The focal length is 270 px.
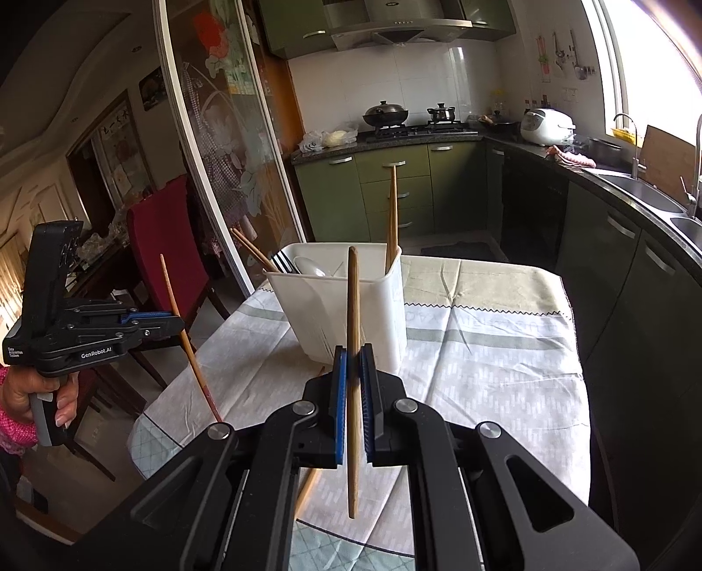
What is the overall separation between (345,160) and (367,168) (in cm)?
14.6

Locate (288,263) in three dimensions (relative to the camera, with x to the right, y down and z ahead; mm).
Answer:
(-71, -31, 315)

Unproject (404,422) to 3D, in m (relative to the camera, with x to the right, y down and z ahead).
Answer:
(0.017, 0.039, 0.072)

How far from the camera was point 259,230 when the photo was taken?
1.186m

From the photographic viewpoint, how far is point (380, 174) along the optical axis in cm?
162.1

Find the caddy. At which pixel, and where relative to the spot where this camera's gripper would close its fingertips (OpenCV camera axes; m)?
(307, 307), offset (-0.045, -0.018, 0.162)

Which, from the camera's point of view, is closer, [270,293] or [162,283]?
[270,293]

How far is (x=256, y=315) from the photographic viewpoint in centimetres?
49.0

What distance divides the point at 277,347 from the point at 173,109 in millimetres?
826

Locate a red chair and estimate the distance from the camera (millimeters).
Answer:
(162, 246), 917 millimeters

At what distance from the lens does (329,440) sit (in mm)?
67

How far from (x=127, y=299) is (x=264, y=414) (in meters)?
2.200

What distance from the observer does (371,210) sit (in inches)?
70.43

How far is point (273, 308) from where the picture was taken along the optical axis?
1.622 feet

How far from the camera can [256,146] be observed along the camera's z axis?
1.186 m

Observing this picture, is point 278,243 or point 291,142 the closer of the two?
point 278,243

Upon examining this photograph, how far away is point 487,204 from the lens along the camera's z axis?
5.388 ft

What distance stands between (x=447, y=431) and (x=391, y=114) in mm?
1883

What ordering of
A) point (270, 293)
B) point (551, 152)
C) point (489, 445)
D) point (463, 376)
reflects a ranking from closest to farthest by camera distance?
point (489, 445) < point (463, 376) < point (270, 293) < point (551, 152)

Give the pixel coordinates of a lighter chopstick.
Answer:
[352,303]
